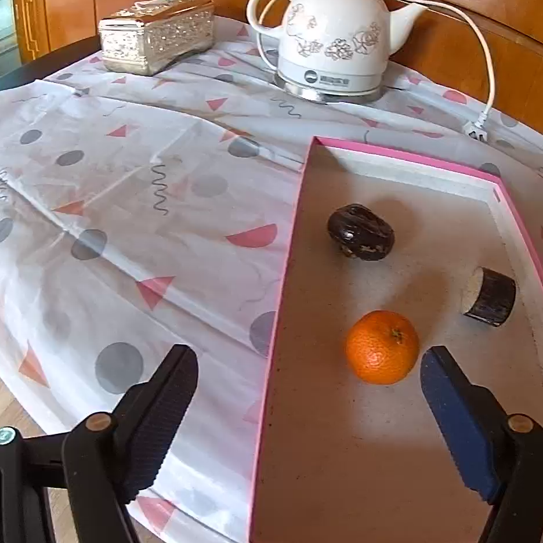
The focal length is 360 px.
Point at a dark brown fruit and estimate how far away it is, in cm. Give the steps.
Location: (359, 231)
Endpoints: (332, 213), (388, 254)
Span in the image = sqrt((388 - 332)^2 + (254 - 213)^2) = 69 px
True span: about 4.5 cm
Depth = focal length * true span / span in the image = 360 * 4.5 / 69 = 23.5 cm
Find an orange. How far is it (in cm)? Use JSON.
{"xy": [381, 344], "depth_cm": 16.5}
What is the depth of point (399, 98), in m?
0.472
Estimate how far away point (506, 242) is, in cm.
27.8
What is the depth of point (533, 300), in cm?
22.9
